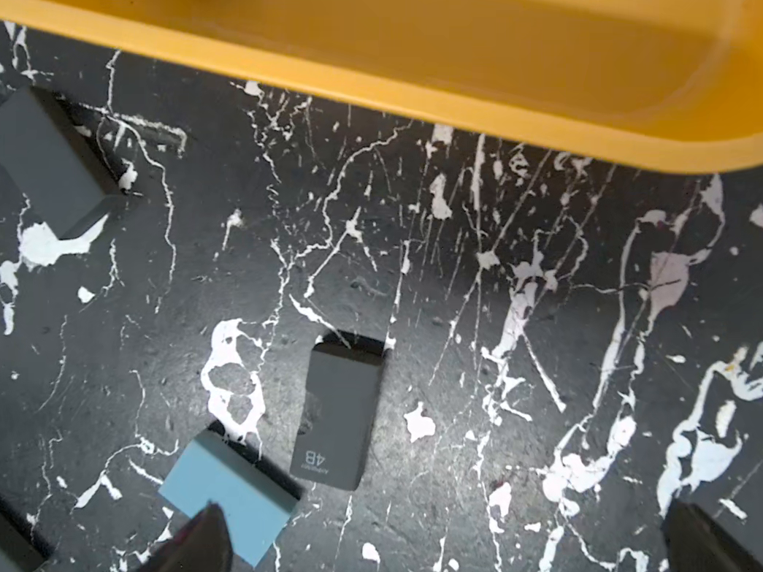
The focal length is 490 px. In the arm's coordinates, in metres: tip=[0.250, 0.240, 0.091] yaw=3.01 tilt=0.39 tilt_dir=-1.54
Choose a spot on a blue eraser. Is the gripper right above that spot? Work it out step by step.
Blue eraser: at (212, 474)
Where the gripper would land: (472, 384)
Error right in the image ≈ -0.092 m
Error up in the image ≈ -0.030 m
Image right, in the arm's axes = (cos(yaw), sin(yaw)) = (cos(3.01), sin(3.01)) = (-0.991, 0.131)
Image up, in the arm's axes = (-sin(yaw), cos(yaw)) = (-0.131, -0.991)
Move = error right · image right + error up · image up = -0.092 · (-0.991, 0.131) + (-0.030) · (-0.131, -0.991) = (0.095, 0.018) m
Target = tip + move = (0.250, 0.240) + (0.095, 0.018) = (0.345, 0.258) m
Distance to move = √(0.095² + 0.018²) = 0.097 m
Lined up (within 0.02 m)? 0.097 ≥ 0.02, so no
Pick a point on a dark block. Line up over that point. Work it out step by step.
Dark block: at (46, 158)
Where the gripper would land: (472, 384)
Error right in the image ≈ -0.145 m
Error up in the image ≈ 0.074 m
Image right, in the arm's axes = (cos(yaw), sin(yaw)) = (cos(3.01), sin(3.01)) = (-0.991, 0.131)
Image up, in the arm's axes = (-sin(yaw), cos(yaw)) = (-0.131, -0.991)
Move = error right · image right + error up · image up = -0.145 · (-0.991, 0.131) + 0.074 · (-0.131, -0.991) = (0.134, -0.092) m
Target = tip + move = (0.250, 0.240) + (0.134, -0.092) = (0.384, 0.148) m
Distance to move = √(0.134² + (-0.092)²) = 0.163 m
Lined up before the move (within 0.02 m)? 0.163 ≥ 0.02, so no
